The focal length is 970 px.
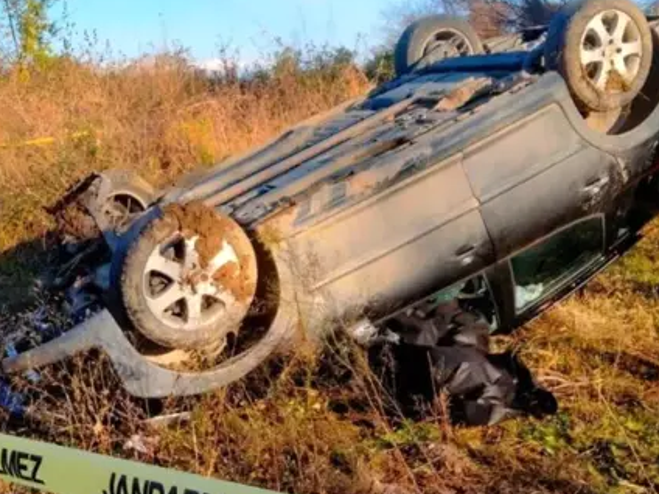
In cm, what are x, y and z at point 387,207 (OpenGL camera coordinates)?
(25, 17, -426)

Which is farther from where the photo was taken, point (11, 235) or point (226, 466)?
point (11, 235)

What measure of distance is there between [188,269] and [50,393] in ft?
2.77

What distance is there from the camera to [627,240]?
5.47 metres

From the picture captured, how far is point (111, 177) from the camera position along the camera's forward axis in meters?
5.19

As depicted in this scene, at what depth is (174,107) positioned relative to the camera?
38.3ft

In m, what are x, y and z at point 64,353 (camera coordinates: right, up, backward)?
(-1.08, -0.44, -3.99)

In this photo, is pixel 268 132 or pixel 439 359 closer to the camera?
pixel 439 359

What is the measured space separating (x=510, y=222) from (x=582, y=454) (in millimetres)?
1132

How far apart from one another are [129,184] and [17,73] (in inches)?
352

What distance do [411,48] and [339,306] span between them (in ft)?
8.07

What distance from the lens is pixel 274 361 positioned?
4183 millimetres

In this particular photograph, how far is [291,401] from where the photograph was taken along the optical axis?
4192mm

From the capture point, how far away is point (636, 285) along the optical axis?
6.06 metres

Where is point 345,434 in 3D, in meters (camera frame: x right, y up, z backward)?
(0.07, -0.79, -4.10)

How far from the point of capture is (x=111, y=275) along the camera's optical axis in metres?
3.92

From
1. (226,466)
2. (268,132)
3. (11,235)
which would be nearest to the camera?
(226,466)

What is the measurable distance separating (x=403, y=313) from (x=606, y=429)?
1.02 m

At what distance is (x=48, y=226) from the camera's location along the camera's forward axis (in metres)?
8.41

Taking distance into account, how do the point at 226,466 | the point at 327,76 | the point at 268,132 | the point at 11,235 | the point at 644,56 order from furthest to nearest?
the point at 327,76
the point at 268,132
the point at 11,235
the point at 644,56
the point at 226,466

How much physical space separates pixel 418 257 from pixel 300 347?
665 millimetres

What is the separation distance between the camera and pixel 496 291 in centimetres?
463

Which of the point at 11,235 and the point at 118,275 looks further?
the point at 11,235
